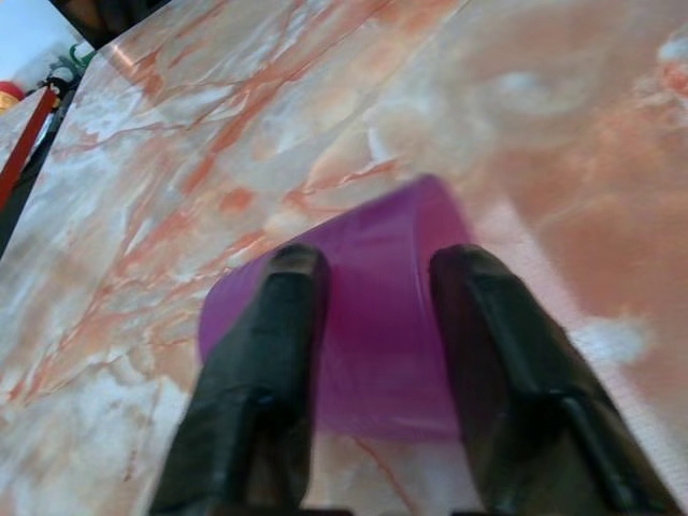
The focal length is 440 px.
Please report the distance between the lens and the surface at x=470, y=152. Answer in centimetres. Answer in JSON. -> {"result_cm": 20.0}
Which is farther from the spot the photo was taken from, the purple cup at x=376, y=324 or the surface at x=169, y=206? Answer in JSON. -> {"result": "surface at x=169, y=206"}
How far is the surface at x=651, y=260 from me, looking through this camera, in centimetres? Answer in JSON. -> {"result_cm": 13.9}
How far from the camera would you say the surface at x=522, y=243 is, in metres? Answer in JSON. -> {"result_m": 0.162}
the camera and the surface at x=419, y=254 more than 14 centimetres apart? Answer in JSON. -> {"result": false}
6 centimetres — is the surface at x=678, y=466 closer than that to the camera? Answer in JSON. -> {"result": false}
